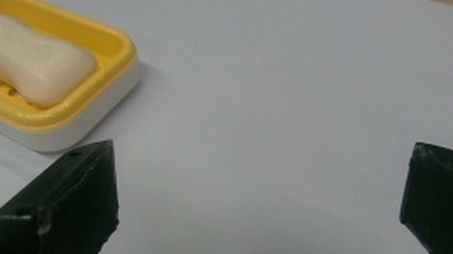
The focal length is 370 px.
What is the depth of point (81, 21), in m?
0.253
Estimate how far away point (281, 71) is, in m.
0.287
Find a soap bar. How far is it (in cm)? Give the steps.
Location: (7, 53)
Opposite edges: (10, 84), (35, 32)
Size in pixels = √((35 − 10)² + (84 − 32)²) = 58 px
True size ≈ 3.7 cm
Distance from the camera = focal length × true size / size in pixels = 370 × 3.7 / 58 = 23.6 cm
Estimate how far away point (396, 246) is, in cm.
20.1
